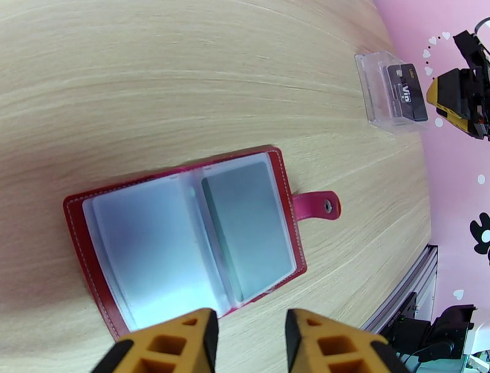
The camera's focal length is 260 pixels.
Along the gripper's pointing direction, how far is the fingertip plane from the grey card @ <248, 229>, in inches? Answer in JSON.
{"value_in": 3.3}

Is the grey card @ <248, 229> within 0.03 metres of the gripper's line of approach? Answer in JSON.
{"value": true}

